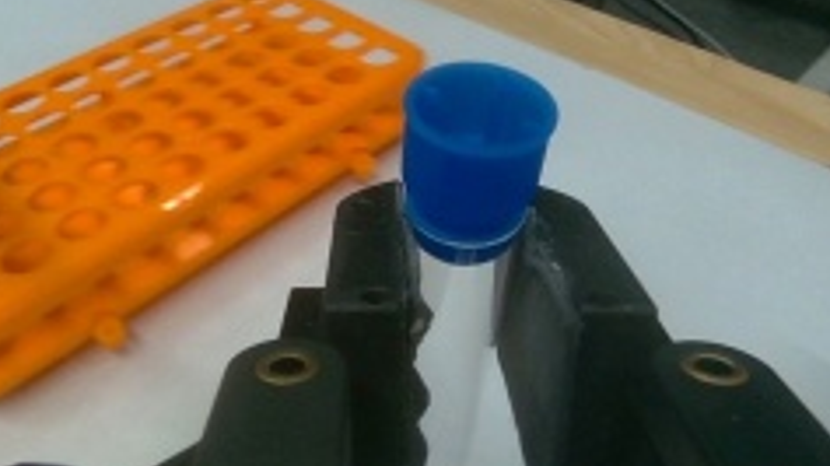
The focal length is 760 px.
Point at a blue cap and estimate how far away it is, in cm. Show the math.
Location: (481, 113)
Endpoints: (479, 64), (479, 261)
Apparent size = 261 − 64 = 197 px
Real size ≈ 2.1 cm
Depth = focal length × real size ÷ apparent size = 760 × 2.1 ÷ 197 = 8.1 cm
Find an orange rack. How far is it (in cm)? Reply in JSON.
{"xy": [117, 166], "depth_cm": 30.7}
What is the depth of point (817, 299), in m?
0.31
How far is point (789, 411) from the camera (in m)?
0.06
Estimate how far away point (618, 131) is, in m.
0.39
